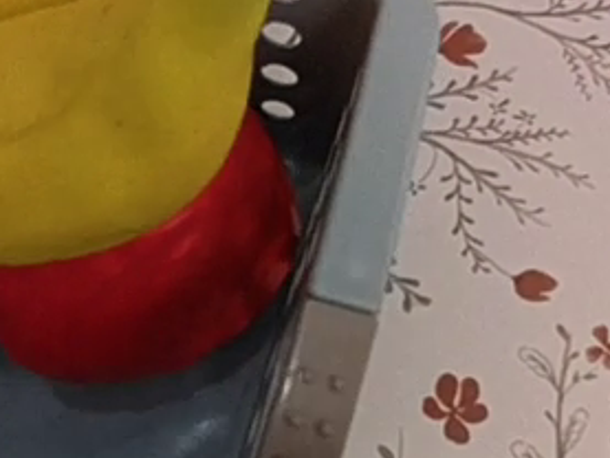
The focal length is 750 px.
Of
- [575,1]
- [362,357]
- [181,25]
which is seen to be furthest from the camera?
[575,1]

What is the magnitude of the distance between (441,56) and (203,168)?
0.143 meters

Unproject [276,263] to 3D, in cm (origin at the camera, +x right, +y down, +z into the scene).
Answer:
(-0.6, 0.7, 14.7)

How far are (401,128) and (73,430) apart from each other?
0.114 metres

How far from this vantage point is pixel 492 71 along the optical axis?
0.704 ft

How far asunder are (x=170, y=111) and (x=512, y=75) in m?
0.156

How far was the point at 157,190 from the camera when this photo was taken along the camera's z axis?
0.290 feet

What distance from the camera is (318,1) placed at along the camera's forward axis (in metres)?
0.133

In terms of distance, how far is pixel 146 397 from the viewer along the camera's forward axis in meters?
0.178

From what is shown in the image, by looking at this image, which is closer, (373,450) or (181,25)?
(181,25)

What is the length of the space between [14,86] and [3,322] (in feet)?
0.230

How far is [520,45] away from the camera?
0.716 ft

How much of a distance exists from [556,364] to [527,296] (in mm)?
20

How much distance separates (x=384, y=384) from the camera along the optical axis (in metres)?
0.185

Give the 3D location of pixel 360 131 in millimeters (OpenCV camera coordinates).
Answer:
(8, -15, 114)

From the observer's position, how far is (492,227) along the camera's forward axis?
199 millimetres

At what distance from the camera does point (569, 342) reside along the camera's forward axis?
190mm

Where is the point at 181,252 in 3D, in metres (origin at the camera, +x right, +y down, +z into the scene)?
(-0.022, 0.004, 0.131)

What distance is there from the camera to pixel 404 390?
18.5cm

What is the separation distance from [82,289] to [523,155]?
0.131m

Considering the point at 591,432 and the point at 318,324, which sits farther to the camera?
the point at 591,432

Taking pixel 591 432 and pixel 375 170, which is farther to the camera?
pixel 591 432

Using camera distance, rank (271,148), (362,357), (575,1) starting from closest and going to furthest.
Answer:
(362,357) → (271,148) → (575,1)
